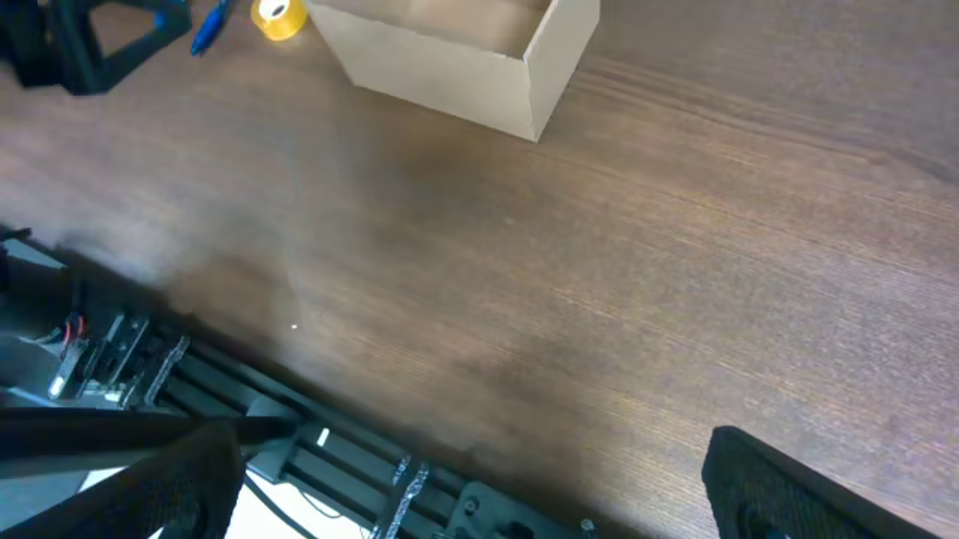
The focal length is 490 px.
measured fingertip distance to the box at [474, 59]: 30 cm.
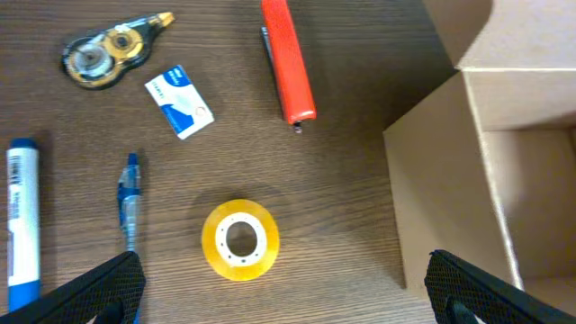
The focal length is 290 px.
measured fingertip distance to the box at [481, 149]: 12 cm.
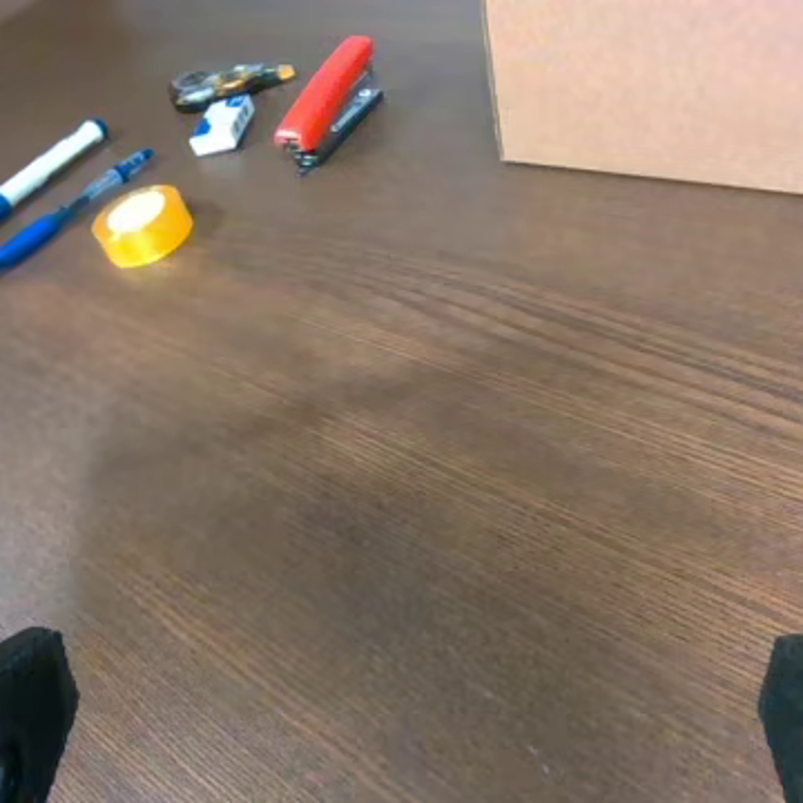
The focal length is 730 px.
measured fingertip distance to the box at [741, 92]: 32 cm.
